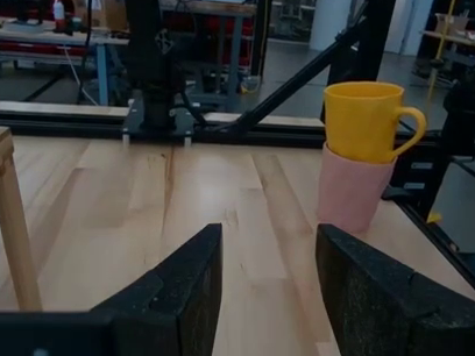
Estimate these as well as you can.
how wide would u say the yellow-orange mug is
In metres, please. 0.109
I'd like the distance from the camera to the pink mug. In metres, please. 0.452
